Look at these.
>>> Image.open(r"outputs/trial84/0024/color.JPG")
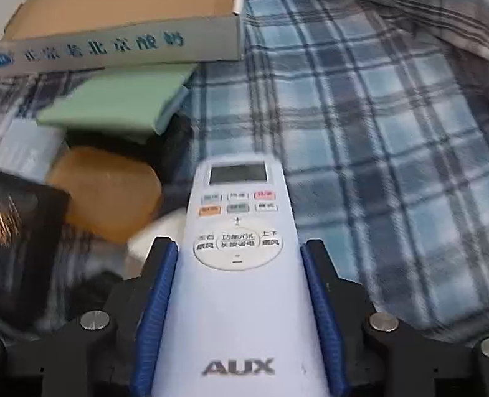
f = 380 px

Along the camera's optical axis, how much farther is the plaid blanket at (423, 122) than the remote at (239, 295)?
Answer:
0.105 m
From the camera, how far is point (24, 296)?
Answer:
0.148 m
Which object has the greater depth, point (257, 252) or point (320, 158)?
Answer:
point (320, 158)
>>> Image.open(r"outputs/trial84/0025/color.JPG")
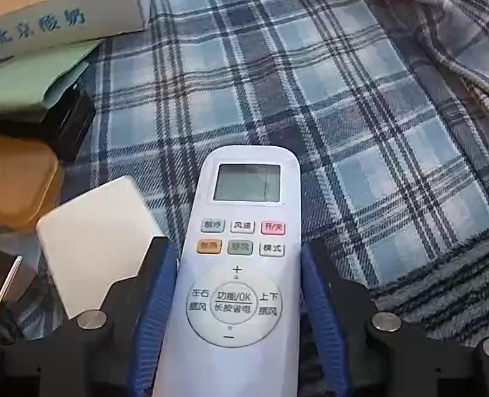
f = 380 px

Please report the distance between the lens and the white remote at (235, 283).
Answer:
0.118 m
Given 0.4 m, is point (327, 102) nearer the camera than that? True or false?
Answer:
true
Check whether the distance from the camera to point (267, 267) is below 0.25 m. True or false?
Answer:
true
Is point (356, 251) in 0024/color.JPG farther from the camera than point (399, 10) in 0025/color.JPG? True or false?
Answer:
false
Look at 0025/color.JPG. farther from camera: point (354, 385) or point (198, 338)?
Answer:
point (198, 338)
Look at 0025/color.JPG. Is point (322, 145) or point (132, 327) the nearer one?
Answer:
point (132, 327)
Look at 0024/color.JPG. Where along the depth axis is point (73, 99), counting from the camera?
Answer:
0.198 m
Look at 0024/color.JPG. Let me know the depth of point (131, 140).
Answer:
0.196 m
